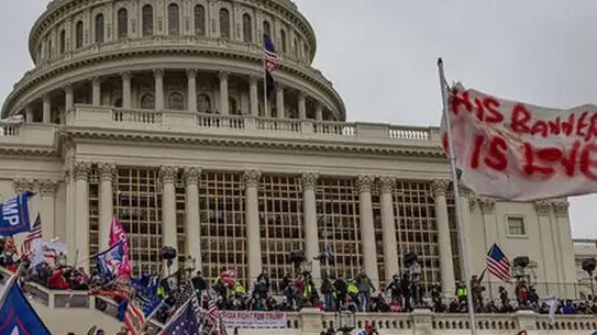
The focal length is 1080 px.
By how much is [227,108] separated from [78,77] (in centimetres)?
1046

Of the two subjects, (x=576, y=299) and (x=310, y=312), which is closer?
(x=310, y=312)

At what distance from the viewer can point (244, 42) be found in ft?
260

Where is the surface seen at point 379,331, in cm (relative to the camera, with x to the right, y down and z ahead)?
(274, 550, 3607)

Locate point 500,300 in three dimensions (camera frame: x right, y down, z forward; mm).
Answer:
(8054, 5292, 42720)

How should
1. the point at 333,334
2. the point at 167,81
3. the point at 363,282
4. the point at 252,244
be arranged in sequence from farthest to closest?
the point at 167,81
the point at 252,244
the point at 363,282
the point at 333,334

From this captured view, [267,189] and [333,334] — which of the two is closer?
[333,334]

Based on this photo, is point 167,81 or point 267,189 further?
point 167,81

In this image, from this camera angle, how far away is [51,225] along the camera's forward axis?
53415mm

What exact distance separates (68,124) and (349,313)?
76.7 ft

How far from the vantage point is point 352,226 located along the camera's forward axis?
182 feet

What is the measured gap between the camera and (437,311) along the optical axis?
38.6 metres

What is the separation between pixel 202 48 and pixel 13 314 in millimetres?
70324

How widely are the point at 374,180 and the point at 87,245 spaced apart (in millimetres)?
15348

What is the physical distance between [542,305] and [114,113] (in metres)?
25.2

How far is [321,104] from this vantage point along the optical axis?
258 feet

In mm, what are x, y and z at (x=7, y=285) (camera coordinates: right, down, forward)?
(-1411, 570, 5229)

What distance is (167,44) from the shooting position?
74991 mm

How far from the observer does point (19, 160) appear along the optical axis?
54.9 meters

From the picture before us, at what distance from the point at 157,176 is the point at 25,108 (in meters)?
27.0

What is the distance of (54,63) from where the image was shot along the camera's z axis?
7652 centimetres

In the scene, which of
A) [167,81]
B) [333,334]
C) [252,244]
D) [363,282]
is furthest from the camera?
[167,81]

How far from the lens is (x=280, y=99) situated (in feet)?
246
